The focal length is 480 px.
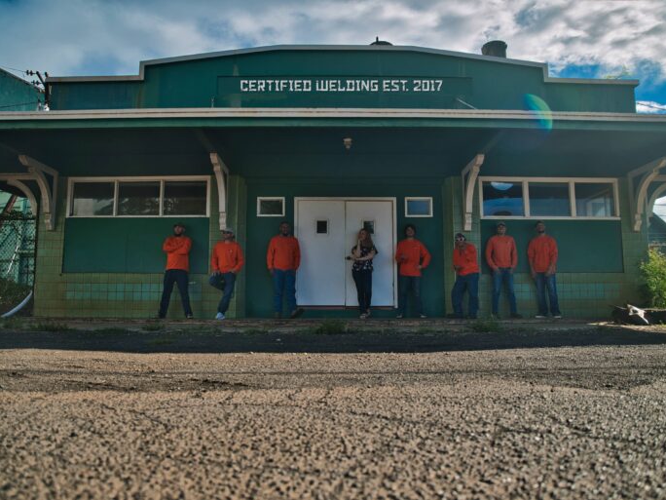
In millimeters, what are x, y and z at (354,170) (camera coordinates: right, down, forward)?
(407, -1481, 8892)

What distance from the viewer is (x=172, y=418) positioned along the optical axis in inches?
85.2

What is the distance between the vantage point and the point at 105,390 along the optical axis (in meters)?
2.79

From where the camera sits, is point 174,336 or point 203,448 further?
point 174,336

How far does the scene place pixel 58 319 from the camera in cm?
790

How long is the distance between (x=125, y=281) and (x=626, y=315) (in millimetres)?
8419

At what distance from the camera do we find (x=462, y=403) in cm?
243

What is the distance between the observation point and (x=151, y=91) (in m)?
9.41

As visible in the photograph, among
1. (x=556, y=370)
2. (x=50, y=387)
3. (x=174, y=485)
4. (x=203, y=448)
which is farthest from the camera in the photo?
(x=556, y=370)

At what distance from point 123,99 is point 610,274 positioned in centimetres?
992

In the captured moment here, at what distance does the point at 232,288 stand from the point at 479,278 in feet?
14.6

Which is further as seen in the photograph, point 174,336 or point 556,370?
point 174,336

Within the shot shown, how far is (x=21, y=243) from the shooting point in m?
15.0

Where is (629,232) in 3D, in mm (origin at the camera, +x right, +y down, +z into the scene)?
(5680, -337, 9092)

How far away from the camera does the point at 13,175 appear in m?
9.26

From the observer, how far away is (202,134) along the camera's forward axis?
23.8ft

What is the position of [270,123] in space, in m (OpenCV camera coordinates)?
(-0.90, -1.82, 6.92)

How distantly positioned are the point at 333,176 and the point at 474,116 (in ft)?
9.88

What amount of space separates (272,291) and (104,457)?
24.0ft

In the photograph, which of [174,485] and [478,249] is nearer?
[174,485]

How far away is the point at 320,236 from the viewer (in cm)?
912

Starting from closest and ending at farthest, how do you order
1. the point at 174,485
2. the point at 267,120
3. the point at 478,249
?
1. the point at 174,485
2. the point at 267,120
3. the point at 478,249

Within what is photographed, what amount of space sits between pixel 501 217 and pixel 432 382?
6737mm
